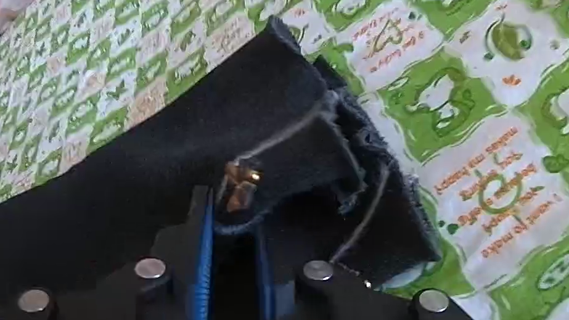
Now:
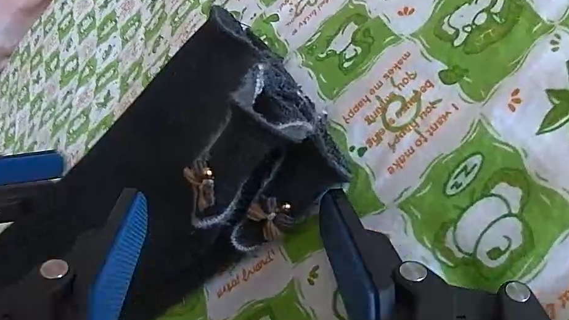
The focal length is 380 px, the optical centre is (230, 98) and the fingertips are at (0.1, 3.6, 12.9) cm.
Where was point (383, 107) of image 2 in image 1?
[481, 184]
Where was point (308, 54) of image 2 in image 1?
[392, 101]
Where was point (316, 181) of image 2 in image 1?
[405, 259]
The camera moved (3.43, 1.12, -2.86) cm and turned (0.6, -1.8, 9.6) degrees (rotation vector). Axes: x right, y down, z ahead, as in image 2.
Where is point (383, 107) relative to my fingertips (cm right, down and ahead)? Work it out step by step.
Match in image 1: (481, 184)
Lens distortion: too large to triangulate
Depth by eye ~ 12.6 cm
Right of the camera ~ 5.4 cm
Down from the camera ~ 0.3 cm
Offset = (right, down, depth) - fingertips = (5.4, 0.3, 12.6) - (0.1, 3.6, 12.9) = (5.3, -3.3, -0.3) cm
Between the fingers? no
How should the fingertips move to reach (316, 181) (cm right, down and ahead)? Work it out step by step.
Match in image 1: (405, 259)
Lens distortion: too large to triangulate
Depth by eye ~ 11.9 cm
Right of the camera = (x - centre x) * depth / focal length = (316 - 230) * 11.9 / 380 = 2.7 cm
Down from the camera = (y - centre y) * depth / focal length = (181 - 98) * 11.9 / 380 = 2.6 cm
Offset = (right, down, depth) - fingertips = (2.7, 2.6, 11.9) - (0.1, 3.6, 12.9) = (2.6, -1.0, -1.0) cm
Between the fingers? maybe
